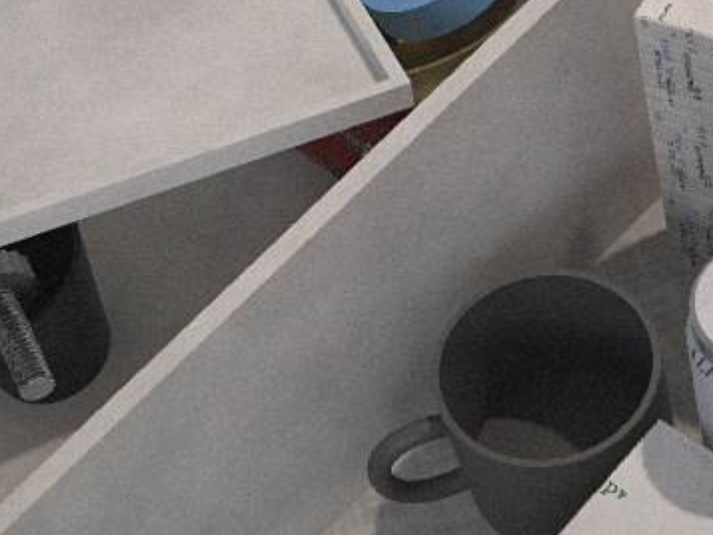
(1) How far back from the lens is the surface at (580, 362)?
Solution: Roughly 805 millimeters.
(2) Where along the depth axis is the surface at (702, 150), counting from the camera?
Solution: Roughly 744 millimeters.
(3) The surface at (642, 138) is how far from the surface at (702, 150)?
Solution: Roughly 73 millimeters.
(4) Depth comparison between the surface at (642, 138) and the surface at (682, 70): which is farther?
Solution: The surface at (642, 138).
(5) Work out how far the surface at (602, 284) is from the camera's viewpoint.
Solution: Roughly 741 millimeters.
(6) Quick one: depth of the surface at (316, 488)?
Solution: Roughly 777 millimeters.
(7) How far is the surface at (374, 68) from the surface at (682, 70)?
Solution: Roughly 134 millimeters.
